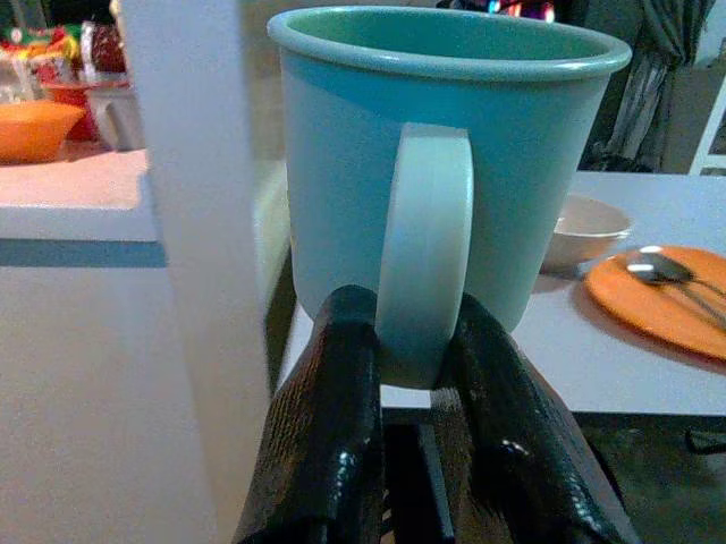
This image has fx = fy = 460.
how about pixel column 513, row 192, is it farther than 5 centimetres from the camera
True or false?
True
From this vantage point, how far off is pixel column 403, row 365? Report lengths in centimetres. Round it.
8
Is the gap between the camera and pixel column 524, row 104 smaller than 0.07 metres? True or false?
False
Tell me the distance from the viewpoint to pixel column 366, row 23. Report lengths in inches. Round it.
6
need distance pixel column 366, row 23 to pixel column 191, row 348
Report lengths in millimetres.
445
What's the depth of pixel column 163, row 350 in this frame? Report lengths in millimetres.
514
